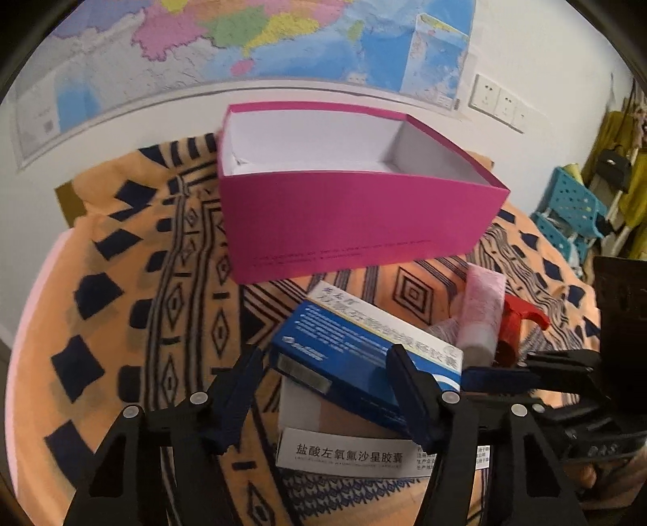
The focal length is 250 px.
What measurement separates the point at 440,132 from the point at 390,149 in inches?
6.05

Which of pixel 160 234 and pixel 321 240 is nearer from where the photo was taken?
pixel 321 240

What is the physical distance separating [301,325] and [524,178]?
2.829ft

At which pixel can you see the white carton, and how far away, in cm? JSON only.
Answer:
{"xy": [347, 453], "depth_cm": 8.3}

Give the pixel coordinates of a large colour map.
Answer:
(263, 44)

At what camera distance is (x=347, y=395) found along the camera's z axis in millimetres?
118

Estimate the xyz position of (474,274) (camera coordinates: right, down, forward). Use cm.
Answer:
(15.4, -1.1, 22.3)

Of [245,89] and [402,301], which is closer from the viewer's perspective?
[402,301]

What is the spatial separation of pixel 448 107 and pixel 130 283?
0.602m

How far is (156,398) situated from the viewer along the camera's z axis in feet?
0.439

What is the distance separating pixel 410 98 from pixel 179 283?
47.5 centimetres

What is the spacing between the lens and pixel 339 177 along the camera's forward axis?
0.502 feet

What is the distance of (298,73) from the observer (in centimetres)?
28.1

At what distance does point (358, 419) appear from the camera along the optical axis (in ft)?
0.413

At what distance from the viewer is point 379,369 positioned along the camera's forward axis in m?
0.122

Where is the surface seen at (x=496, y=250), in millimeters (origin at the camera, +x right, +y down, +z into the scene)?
(255, -52, 304)

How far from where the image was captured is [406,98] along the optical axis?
0.347m

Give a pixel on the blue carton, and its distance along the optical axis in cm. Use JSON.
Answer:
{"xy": [364, 352], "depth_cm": 12.8}

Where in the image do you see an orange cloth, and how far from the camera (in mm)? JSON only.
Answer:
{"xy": [133, 291], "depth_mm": 187}

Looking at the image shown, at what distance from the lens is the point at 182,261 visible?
0.219 metres

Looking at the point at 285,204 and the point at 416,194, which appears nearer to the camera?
the point at 285,204
